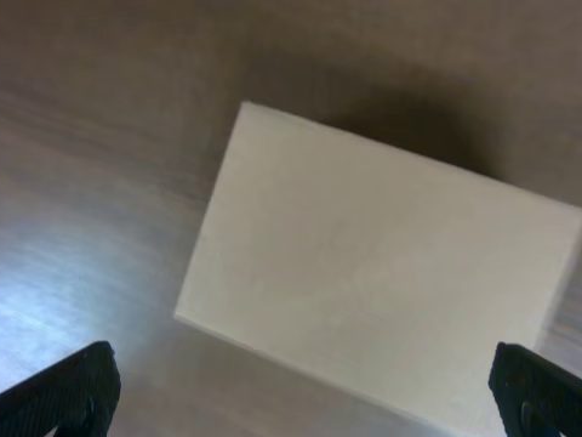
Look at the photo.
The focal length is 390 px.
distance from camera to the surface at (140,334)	0.362m
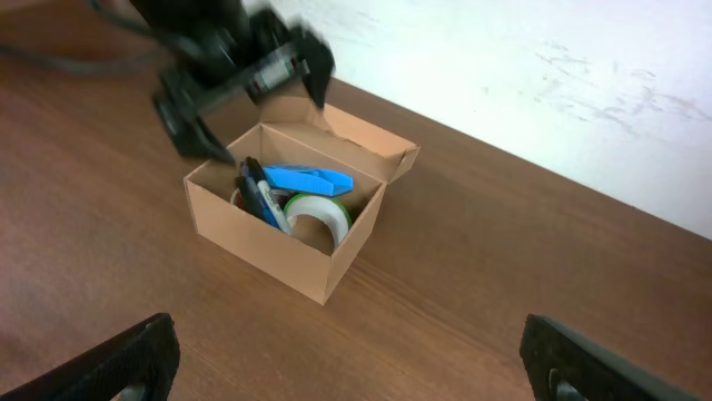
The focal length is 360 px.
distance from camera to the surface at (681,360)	0.454m
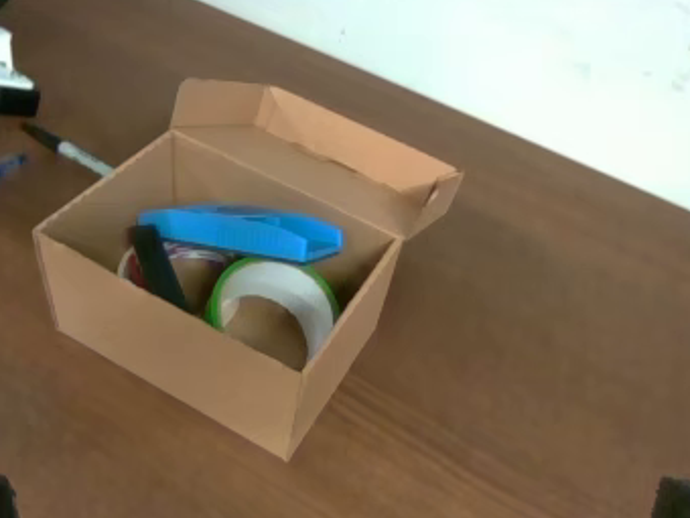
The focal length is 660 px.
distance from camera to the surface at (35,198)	0.555m
